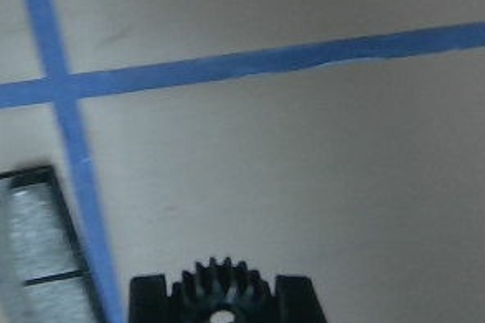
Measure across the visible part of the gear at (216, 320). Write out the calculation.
Actual span ≈ 1.9 cm
Edges: (170, 320), (276, 320)
Span in pixels = 276 − 170 = 106 px
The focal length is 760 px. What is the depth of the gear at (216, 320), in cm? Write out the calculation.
Distance from the camera = focal length × actual span / span in pixels = 760 × 1.9 / 106 = 13.6 cm
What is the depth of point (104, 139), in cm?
29.8
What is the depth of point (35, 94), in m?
0.290
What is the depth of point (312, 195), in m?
0.310
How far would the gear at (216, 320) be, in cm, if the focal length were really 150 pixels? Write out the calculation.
Distance from the camera = focal length × actual span / span in pixels = 150 × 1.9 / 106 = 2.7 cm
